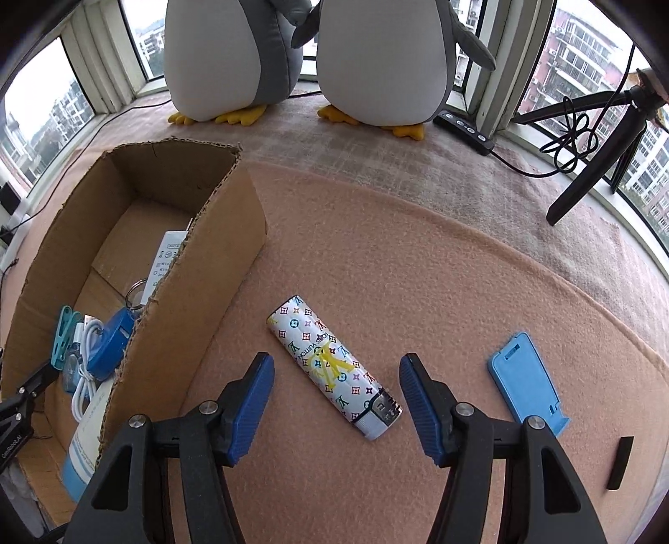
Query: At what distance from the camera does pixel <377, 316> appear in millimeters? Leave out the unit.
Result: 139
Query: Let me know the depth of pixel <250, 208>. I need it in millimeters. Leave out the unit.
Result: 118
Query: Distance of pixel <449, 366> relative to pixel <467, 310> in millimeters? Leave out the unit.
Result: 36
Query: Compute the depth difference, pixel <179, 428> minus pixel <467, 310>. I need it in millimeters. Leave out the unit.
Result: -74
